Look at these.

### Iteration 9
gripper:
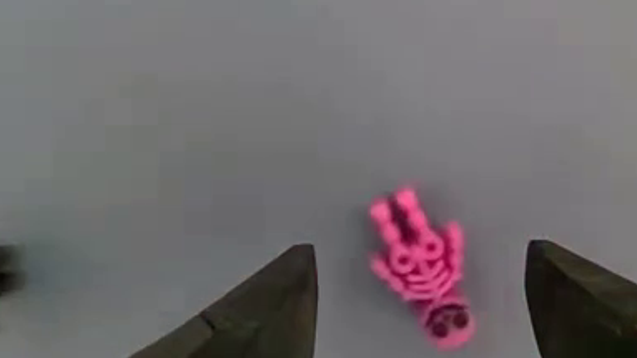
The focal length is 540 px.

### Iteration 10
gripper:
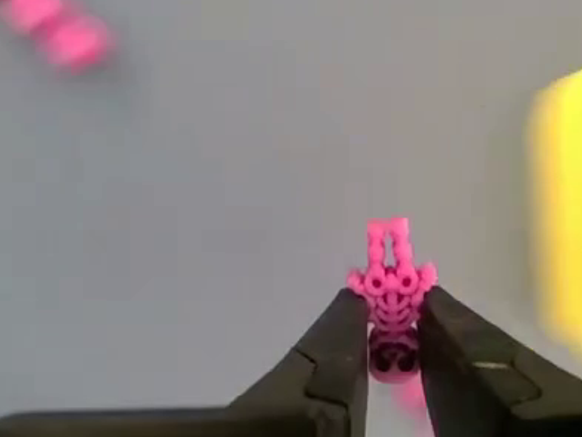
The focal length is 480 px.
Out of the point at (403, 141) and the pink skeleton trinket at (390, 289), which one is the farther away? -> The point at (403, 141).
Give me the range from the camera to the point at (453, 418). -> 7.6cm.
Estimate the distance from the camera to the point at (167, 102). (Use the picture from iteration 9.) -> 11.4cm.
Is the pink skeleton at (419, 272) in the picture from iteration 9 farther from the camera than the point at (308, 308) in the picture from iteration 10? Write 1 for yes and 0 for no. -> 0
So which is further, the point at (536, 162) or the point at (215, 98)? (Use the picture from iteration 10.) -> The point at (536, 162).
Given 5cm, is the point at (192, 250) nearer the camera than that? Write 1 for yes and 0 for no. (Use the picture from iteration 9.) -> 0
